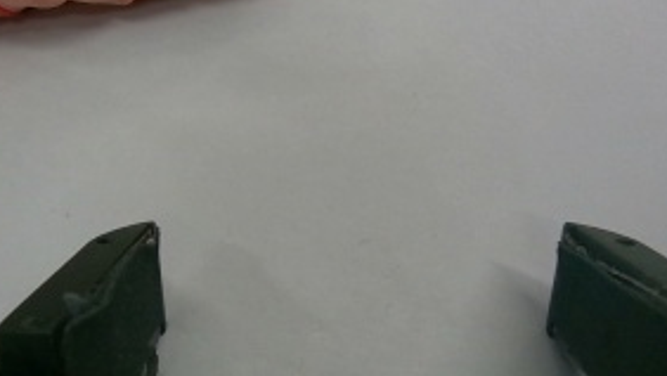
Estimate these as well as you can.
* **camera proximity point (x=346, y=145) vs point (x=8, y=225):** point (x=8, y=225)
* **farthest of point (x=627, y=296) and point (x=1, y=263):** point (x=1, y=263)
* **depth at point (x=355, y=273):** 3.8 in
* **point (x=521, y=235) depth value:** 4.4 in
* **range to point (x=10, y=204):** 4.1 in
